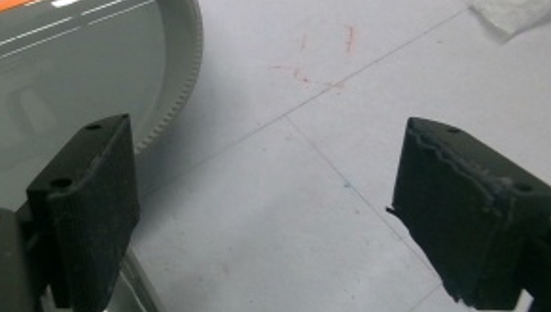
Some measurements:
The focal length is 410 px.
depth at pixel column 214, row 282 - 5.7 in.
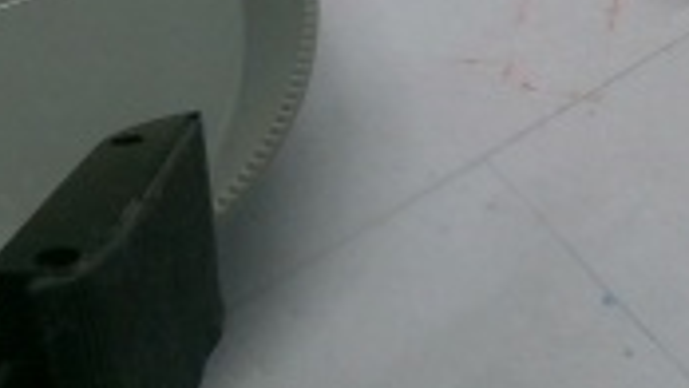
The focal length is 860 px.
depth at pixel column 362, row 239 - 7.2 in.
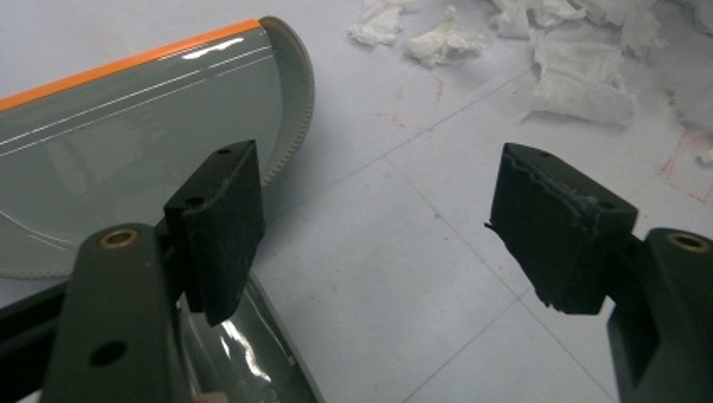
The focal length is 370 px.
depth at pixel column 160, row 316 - 2.3 in.
